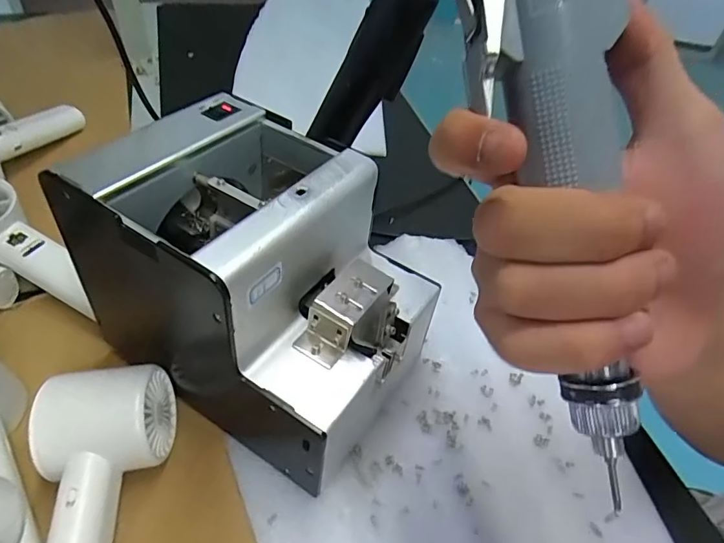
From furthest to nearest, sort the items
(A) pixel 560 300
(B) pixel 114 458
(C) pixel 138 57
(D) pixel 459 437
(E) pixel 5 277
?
(C) pixel 138 57, (E) pixel 5 277, (D) pixel 459 437, (B) pixel 114 458, (A) pixel 560 300

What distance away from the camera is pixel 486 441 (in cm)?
31.3

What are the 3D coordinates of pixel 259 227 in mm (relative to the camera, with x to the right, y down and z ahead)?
(-47, -21, 227)

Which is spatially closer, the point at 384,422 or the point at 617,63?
the point at 617,63

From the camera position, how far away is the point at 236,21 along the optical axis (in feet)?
2.442

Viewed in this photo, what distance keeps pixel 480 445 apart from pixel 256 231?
19.9cm

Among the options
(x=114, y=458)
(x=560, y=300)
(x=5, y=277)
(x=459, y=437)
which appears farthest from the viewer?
(x=5, y=277)

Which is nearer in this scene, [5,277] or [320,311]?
[320,311]

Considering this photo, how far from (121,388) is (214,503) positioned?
8.0cm

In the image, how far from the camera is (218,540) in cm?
25.4

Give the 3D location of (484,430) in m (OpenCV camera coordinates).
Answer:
(0.080, 0.103, 0.318)

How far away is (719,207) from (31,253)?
39.4cm

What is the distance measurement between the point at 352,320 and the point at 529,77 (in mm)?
144

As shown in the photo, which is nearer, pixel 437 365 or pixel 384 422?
pixel 384 422

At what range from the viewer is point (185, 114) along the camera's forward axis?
286mm

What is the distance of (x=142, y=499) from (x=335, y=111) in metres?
0.339

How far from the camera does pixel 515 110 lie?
0.162m

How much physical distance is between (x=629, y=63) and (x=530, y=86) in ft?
0.126

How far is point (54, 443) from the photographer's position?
0.248 metres

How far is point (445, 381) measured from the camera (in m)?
0.345

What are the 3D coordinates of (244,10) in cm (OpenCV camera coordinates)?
(-18.0, -40.0, 74.9)

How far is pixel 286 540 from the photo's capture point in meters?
0.263

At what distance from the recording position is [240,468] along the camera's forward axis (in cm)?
28.7
